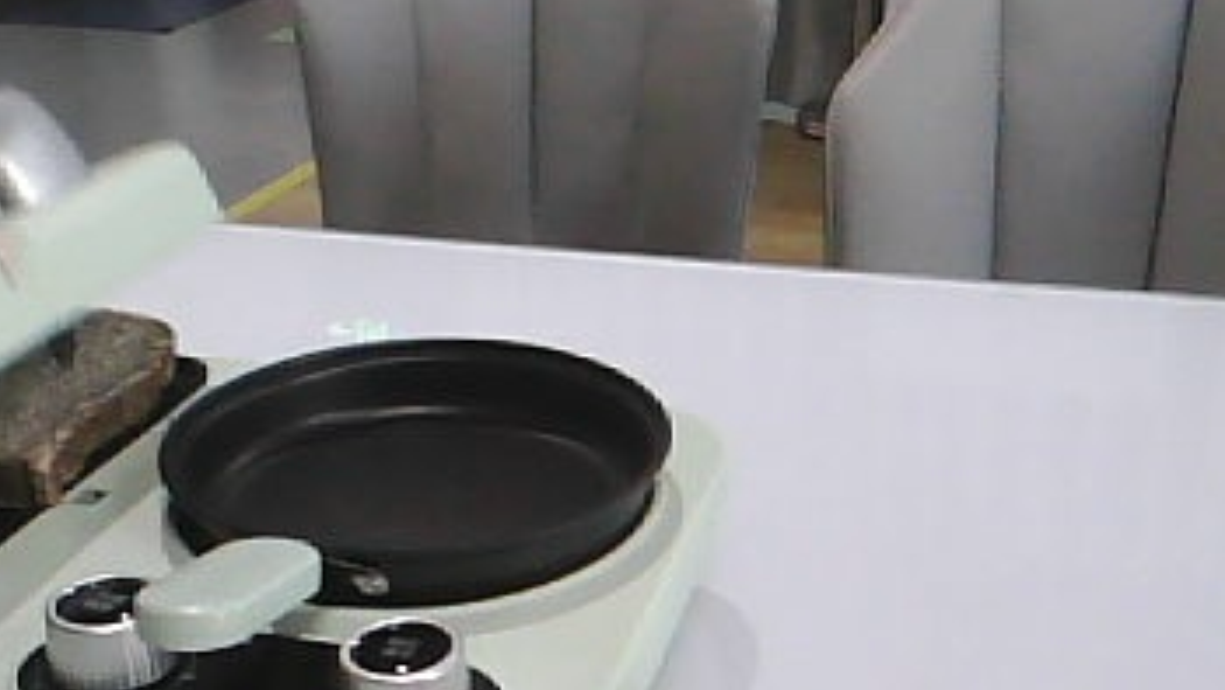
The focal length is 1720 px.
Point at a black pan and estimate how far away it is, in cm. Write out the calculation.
Location: (453, 471)
Edge pixels: (162, 472), (656, 472)
Apparent size = 656 - 162 = 494 px
Actual size: about 15.5 cm
Distance from the camera = focal length * actual size / apparent size = 1720 * 15.5 / 494 = 54.0 cm
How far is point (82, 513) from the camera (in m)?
0.548
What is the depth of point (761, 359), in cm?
81.6
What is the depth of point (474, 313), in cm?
87.6
